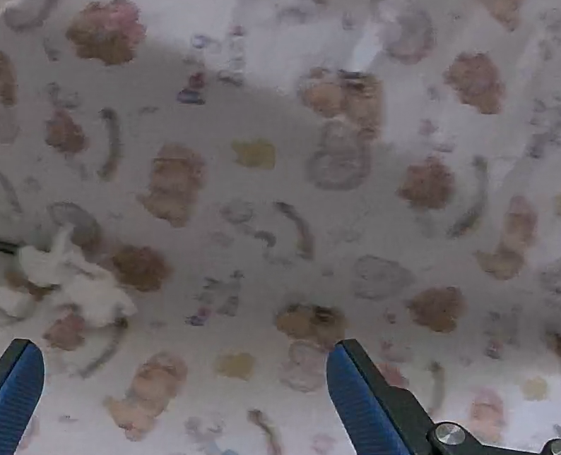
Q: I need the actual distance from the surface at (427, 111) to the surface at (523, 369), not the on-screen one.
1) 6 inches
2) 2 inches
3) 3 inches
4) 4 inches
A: 1)
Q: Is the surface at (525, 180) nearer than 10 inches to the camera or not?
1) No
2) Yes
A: 2)
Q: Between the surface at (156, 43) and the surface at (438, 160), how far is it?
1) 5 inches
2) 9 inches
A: 1)
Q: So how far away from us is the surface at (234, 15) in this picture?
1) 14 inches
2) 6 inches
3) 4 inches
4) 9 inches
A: 2)
